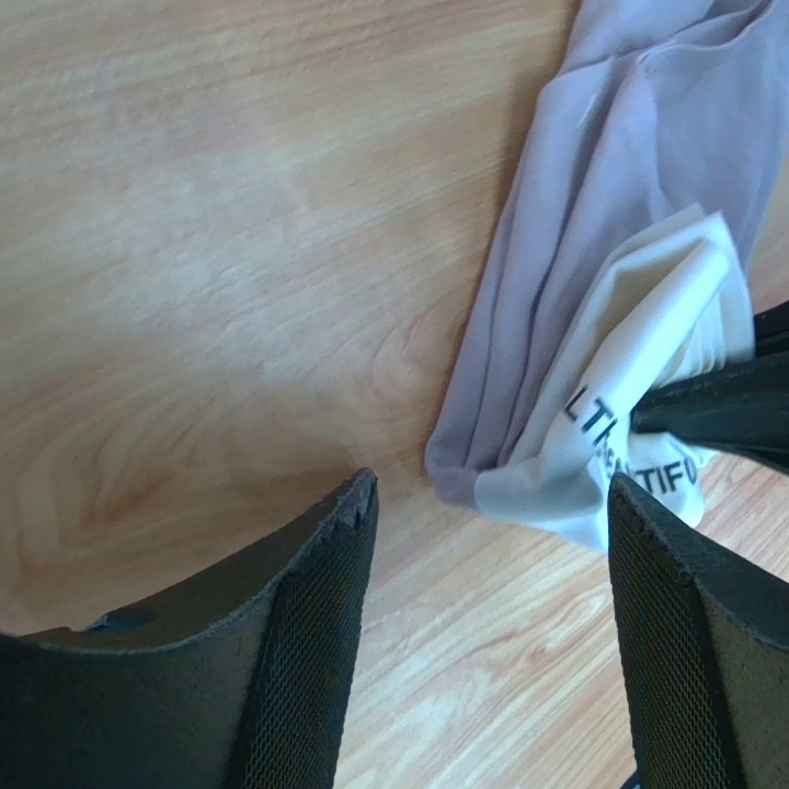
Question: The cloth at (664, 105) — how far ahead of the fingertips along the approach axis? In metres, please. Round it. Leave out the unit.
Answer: 0.09

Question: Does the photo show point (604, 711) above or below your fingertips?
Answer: below

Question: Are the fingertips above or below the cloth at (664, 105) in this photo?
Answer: below

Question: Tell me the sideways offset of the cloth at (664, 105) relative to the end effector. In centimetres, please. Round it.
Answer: 4 right

